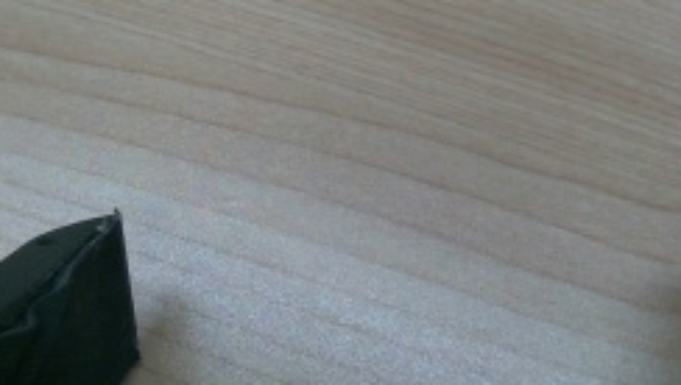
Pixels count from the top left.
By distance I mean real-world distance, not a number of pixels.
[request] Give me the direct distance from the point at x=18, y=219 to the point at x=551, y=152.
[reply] 9.6 cm.
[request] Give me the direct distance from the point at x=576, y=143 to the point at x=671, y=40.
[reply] 3.5 cm.
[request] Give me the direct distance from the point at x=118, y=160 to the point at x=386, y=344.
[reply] 5.9 cm.
